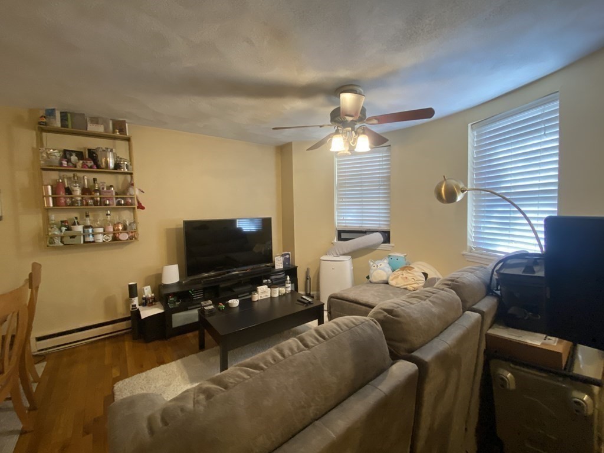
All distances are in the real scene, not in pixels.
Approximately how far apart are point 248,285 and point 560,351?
2.89 metres

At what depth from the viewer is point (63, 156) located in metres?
2.61

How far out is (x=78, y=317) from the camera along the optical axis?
2785 millimetres

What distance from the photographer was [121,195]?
2803 millimetres

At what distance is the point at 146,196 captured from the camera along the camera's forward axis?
3105 mm

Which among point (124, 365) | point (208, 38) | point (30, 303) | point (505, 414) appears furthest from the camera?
point (124, 365)

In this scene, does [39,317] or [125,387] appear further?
[39,317]

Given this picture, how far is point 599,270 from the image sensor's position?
654mm

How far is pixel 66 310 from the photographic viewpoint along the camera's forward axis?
272 centimetres

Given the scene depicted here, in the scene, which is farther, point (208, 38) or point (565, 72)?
point (565, 72)

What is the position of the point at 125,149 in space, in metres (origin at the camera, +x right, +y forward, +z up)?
(-1.95, 2.96, 0.85)

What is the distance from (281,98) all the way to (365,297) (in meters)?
2.03

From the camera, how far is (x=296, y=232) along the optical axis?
402 cm

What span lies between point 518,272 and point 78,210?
373 cm

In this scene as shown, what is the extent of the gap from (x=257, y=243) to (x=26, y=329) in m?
2.27

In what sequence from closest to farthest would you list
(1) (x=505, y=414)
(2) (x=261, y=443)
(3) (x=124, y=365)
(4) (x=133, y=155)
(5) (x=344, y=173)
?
1. (2) (x=261, y=443)
2. (1) (x=505, y=414)
3. (3) (x=124, y=365)
4. (4) (x=133, y=155)
5. (5) (x=344, y=173)

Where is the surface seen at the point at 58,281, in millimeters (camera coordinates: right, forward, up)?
(-2449, 2684, -549)

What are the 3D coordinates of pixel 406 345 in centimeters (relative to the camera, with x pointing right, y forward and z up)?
(43, 109, -49)

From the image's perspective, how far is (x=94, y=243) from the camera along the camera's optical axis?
279cm

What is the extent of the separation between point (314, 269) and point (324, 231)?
60cm

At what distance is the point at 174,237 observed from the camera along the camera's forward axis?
10.9 feet

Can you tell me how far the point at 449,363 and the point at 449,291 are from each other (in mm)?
410

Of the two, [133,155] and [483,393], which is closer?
[483,393]
